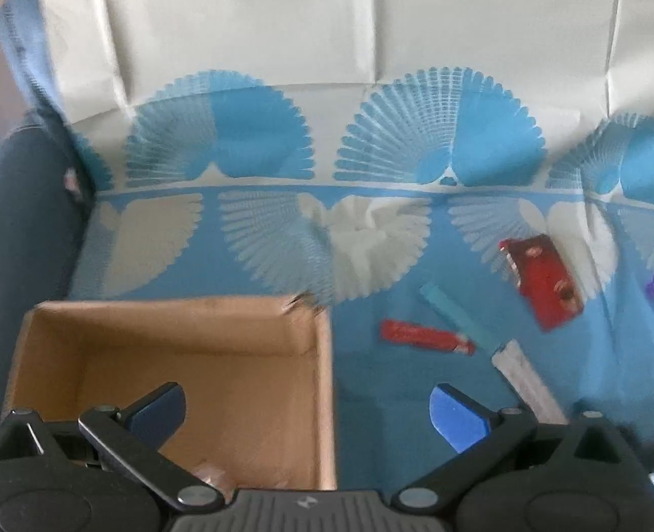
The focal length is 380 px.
dist the surface at <509, 447> to the surface at <448, 451>?
[a] 298 millimetres [b] 650 millimetres [c] 136 millimetres [d] 63 millimetres
[a]
Has the surface at <509, 447> got more than 50 millimetres of space between it and the camera?
[a] Yes [b] No
[a]
What's the spatial distance between the surface at <419, 315> and the surface at <495, 364>?
[a] 446 millimetres [b] 272 millimetres [c] 165 millimetres [d] 101 millimetres
[d]
Estimate how far from the lens the surface at <350, 151> is.
[a] 218 millimetres [b] 456 millimetres
[b]
Check whether the distance from the camera to the surface at <194, 320> is below 720 millimetres.
[a] Yes [b] No
[a]
Along the viewing direction, how far away is the surface at <121, 333>?
[a] 199 millimetres [b] 124 millimetres [c] 514 millimetres [d] 320 millimetres
[d]
How much distance separates the camera from the surface at <448, 451>?
[a] 323 millimetres [b] 561 millimetres
[a]
does the surface at <419, 315> exceed 200 millimetres in distance from the camera
[a] No [b] Yes
[b]
